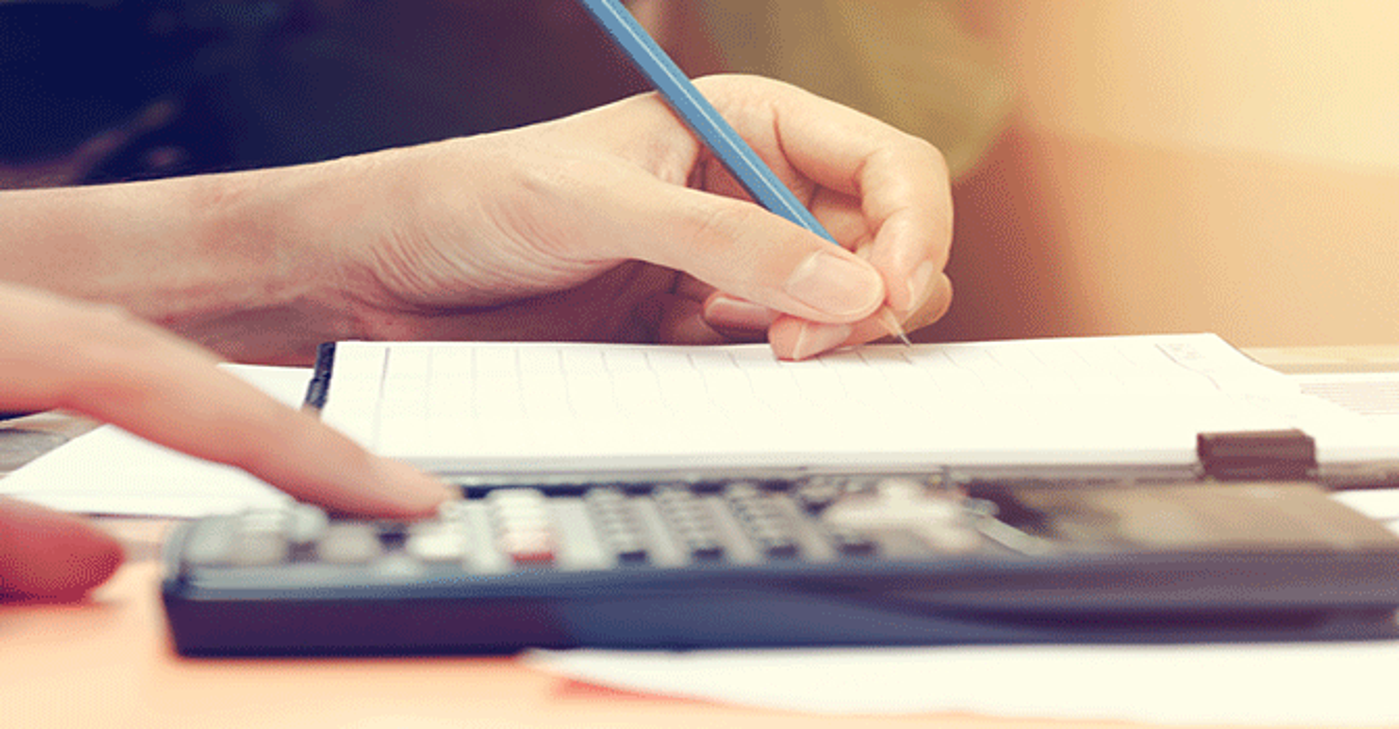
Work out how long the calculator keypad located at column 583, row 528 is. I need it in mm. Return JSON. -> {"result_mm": 100}
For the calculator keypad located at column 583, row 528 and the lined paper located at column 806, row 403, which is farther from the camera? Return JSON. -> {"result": "lined paper"}
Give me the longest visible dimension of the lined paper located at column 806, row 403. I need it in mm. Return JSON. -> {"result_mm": 175}
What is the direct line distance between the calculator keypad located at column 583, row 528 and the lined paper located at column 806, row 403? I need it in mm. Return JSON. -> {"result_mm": 76}
